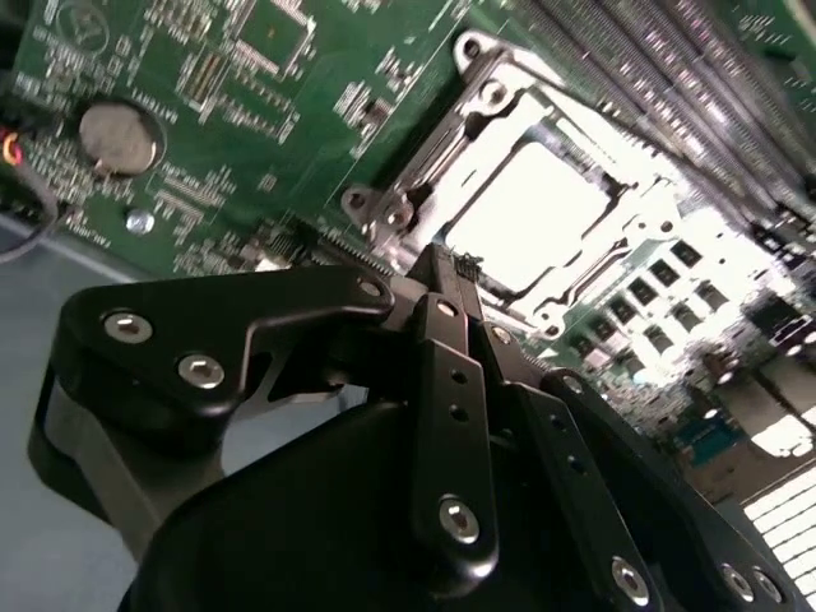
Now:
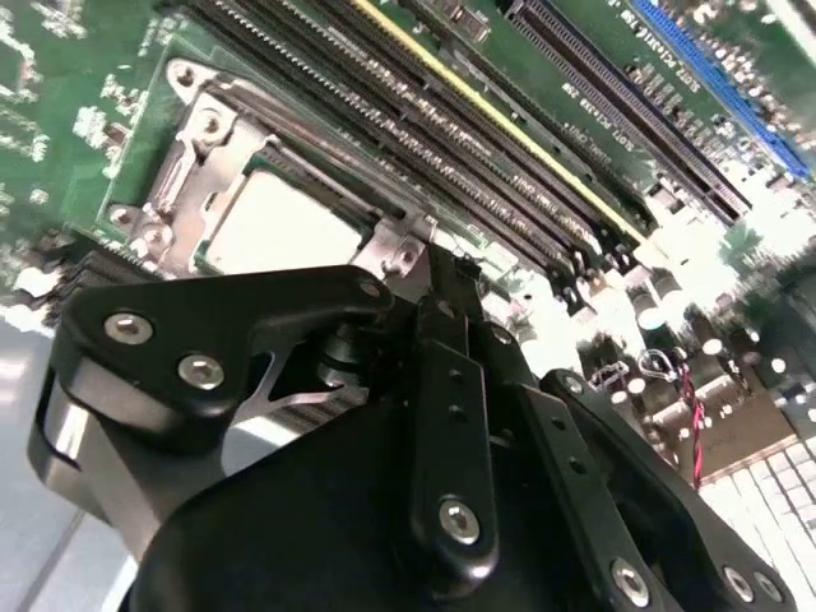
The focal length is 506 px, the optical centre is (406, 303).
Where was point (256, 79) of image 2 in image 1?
[542, 52]
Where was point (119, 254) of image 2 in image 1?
[336, 242]
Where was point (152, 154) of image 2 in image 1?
[407, 132]
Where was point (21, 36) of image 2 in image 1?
[307, 8]
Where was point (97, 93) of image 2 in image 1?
[372, 69]
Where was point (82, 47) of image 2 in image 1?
[371, 20]
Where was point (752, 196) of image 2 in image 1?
out of view
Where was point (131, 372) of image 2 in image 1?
on the gripper
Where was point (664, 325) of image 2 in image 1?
out of view
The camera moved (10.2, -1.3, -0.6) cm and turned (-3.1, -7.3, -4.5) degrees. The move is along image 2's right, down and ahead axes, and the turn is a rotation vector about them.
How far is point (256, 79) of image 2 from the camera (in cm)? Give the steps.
Match in image 1: (542, 52)
Lens distortion: small
Without the rotation = (542, 52) rotated by (3.1, 7.3, 4.5) degrees = (642, 19)
Shift in x = 642 - 256 = 386 px
Pixels from centre = 642 - 406 = 236 px
Depth = (focal length × move right - pixels from centre × move ahead) / shift = (506 × 10.2 - 236 × (-0.6)) / 386 = (5161.2 - (-141.6)) / 386 = 5302.8 / 386 = 13.7 cm
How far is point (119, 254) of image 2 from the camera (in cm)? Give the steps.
Match in image 1: (336, 242)
Lens distortion: small
Without the rotation = (336, 242) rotated by (3.1, 7.3, 4.5) degrees = (407, 212)
Shift in x = 407 - 119 = 288 px
Pixels from centre = 407 - 406 = 1 px
Depth = (focal length × move right - pixels from centre × move ahead) / shift = (506 × 10.2 - 1 × (-0.6)) / 288 = (5161.2 - (-0.6)) / 288 = 5161.8 / 288 = 17.9 cm
